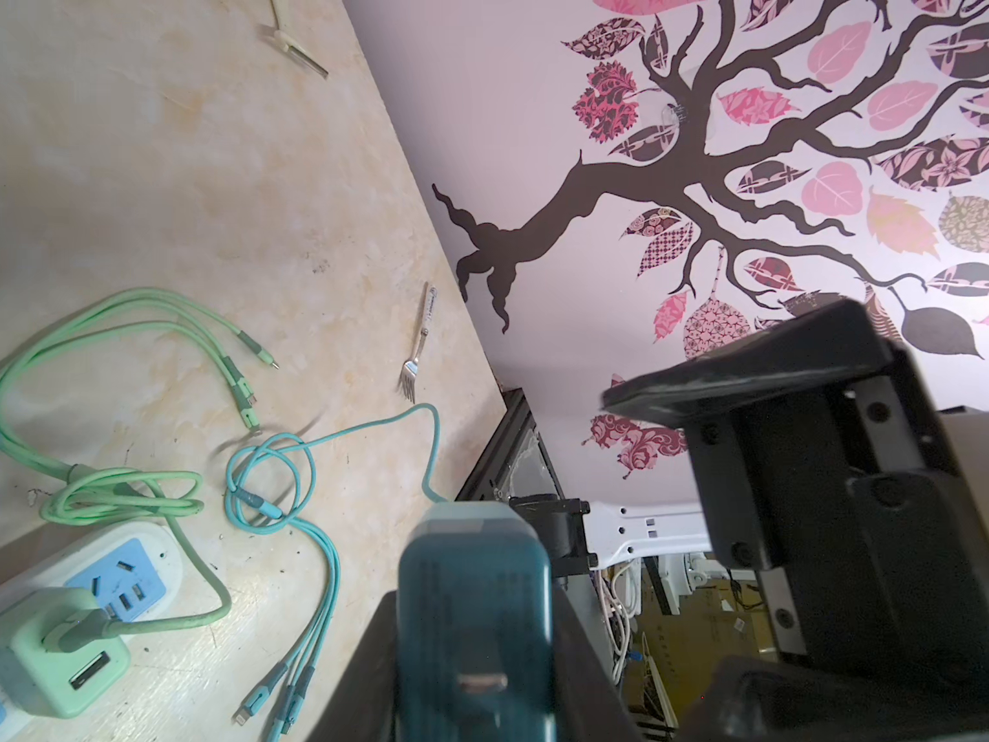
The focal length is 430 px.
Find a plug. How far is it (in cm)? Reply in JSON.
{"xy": [55, 683], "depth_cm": 16.2}
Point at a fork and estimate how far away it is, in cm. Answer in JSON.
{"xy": [408, 376], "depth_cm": 50.8}
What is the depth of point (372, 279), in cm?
49.5
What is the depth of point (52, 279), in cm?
24.7
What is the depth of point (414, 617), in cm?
7.2
